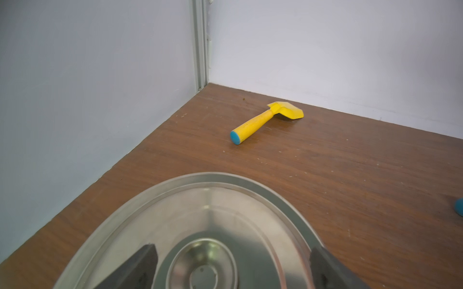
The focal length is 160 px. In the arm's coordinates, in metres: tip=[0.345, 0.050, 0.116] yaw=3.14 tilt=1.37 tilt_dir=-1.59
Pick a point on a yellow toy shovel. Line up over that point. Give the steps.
Yellow toy shovel: at (266, 120)
Where the gripper would land: below the image
Gap right in the image ≈ 0.086 m
Gap up in the image ≈ 0.288 m
Image right, in the arm's axes = (cos(yaw), sin(yaw)) = (cos(3.14), sin(3.14)) = (-1.000, 0.002)
Image up, in the arm's axes = (-sin(yaw), cos(yaw)) = (-0.002, -1.000)
Move = gap right × image right + gap up × image up = 0.086 × (-1.000, 0.002) + 0.288 × (-0.002, -1.000) = (-0.087, -0.288) m
New position = tip + move = (0.345, 0.050) + (-0.087, -0.288) = (0.258, -0.238) m
Distance to move = √((-0.087)² + (-0.288)²) = 0.301 m
Lined up before moving (within 0.02 m)? 0.301 ≥ 0.02, so no
